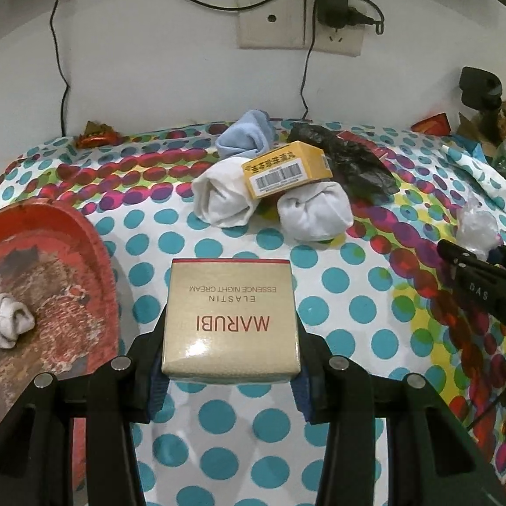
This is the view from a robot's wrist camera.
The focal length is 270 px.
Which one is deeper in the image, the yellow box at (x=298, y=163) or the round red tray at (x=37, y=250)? The round red tray
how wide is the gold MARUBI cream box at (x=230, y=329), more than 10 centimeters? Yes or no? No
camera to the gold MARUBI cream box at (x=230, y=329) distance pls Around 8.0 centimeters
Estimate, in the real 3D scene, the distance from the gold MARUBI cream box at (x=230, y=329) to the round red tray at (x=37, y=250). Around 26.4 centimeters
